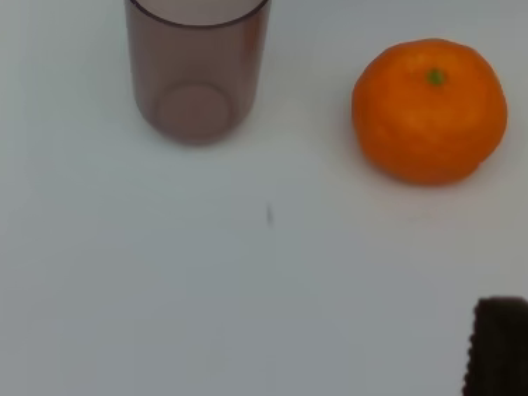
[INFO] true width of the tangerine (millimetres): 72
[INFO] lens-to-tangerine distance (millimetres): 402
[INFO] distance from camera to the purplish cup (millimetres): 369
